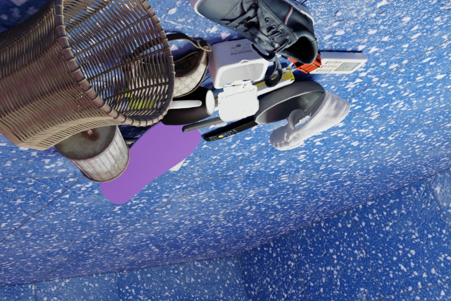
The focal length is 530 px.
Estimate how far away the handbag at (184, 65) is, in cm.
96.2
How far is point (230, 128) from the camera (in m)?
1.383
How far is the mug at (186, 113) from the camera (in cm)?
104.9
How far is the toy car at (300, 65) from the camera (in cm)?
106.5
